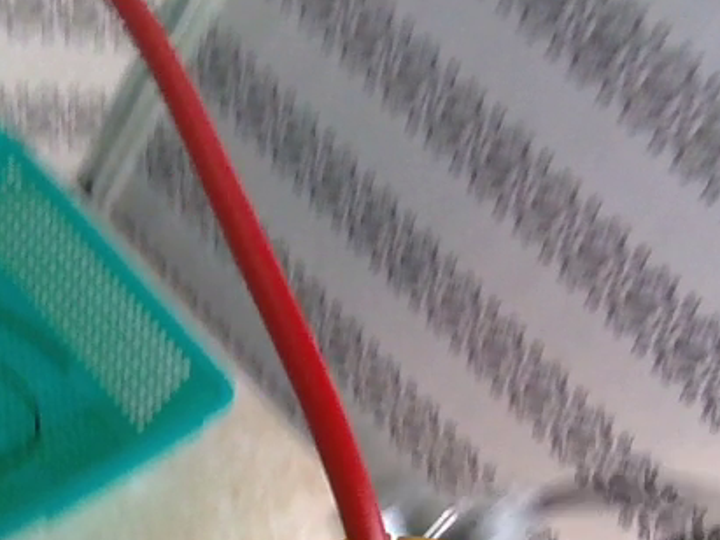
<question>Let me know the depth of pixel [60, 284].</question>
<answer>roughly 621 millimetres</answer>
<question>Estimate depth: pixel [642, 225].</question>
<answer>roughly 589 millimetres</answer>
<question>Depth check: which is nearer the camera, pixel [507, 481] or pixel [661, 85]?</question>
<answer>pixel [661, 85]</answer>
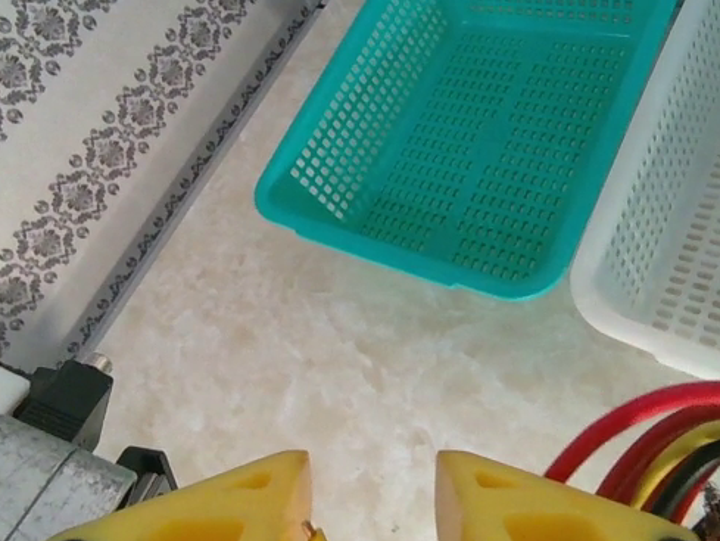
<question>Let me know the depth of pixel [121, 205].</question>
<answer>roughly 685 millimetres</answer>
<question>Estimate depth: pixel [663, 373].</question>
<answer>roughly 408 millimetres</answer>
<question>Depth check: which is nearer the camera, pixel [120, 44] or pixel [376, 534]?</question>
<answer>pixel [376, 534]</answer>
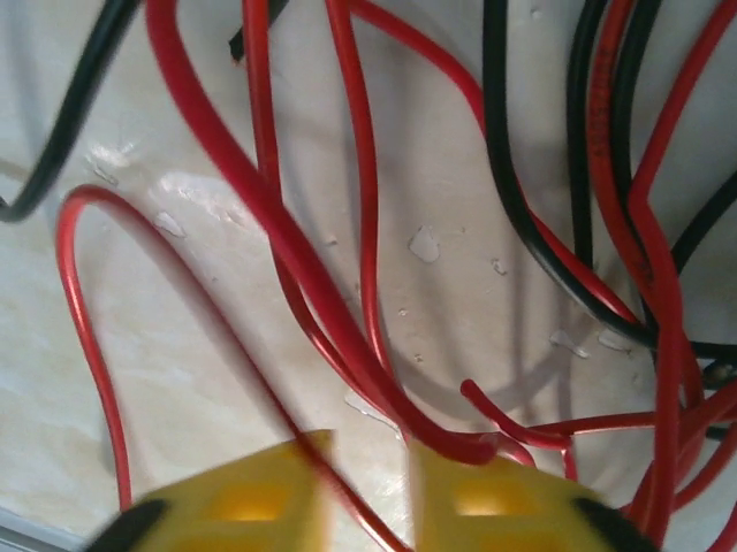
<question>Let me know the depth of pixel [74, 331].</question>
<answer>roughly 112 millimetres</answer>
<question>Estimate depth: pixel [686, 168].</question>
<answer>roughly 83 millimetres</answer>
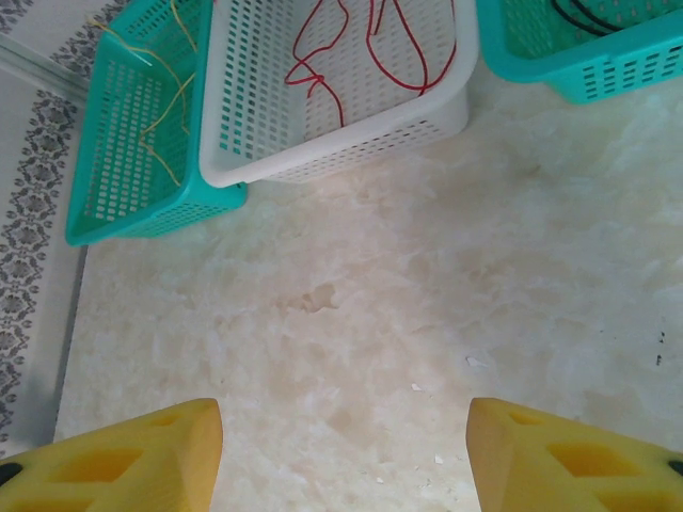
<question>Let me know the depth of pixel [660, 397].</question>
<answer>roughly 250 millimetres</answer>
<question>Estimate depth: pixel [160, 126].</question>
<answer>roughly 645 millimetres</answer>
